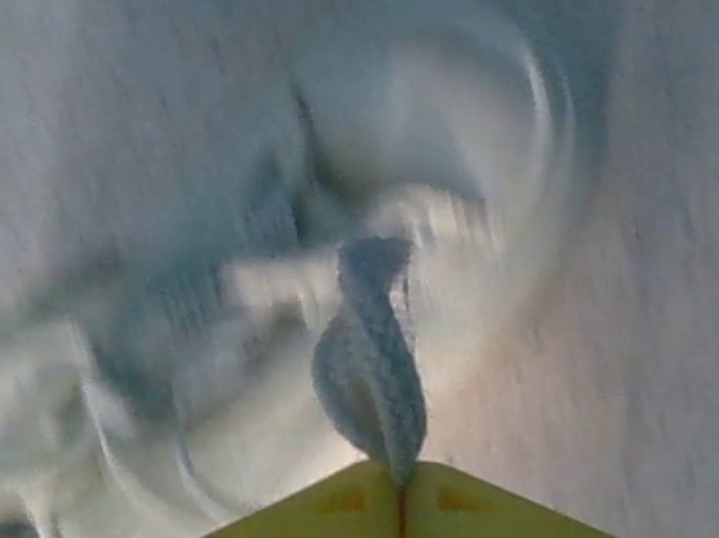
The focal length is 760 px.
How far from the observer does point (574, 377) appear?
210 mm

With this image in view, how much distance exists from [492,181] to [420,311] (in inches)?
1.33

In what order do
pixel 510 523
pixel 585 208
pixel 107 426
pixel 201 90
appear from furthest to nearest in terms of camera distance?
1. pixel 201 90
2. pixel 585 208
3. pixel 107 426
4. pixel 510 523

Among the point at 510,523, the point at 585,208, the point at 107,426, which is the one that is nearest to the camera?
the point at 510,523

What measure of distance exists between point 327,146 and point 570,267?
0.078 m

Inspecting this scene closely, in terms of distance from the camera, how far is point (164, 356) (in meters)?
0.168

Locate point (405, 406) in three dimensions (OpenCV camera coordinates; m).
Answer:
(0.006, 0.017, 0.094)

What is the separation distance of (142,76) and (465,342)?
0.149 m

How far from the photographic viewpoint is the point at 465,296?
0.568ft

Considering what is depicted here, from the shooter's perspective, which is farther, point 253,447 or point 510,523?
point 253,447

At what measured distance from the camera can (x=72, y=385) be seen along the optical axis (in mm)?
167

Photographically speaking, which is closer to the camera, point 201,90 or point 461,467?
point 461,467

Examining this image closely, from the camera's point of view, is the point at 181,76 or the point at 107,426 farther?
the point at 181,76

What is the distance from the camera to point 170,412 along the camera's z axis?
165 millimetres

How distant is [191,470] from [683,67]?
0.536ft

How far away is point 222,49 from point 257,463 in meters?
0.138

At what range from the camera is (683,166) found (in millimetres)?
203

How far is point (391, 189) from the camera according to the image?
0.573 feet

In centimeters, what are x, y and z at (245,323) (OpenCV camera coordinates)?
(-2.5, 1.2, 17.0)

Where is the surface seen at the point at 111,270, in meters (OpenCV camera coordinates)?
(-0.082, 0.000, 0.256)

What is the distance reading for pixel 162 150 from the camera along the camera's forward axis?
0.826ft

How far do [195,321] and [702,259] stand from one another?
13.3 cm

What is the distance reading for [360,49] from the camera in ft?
0.596
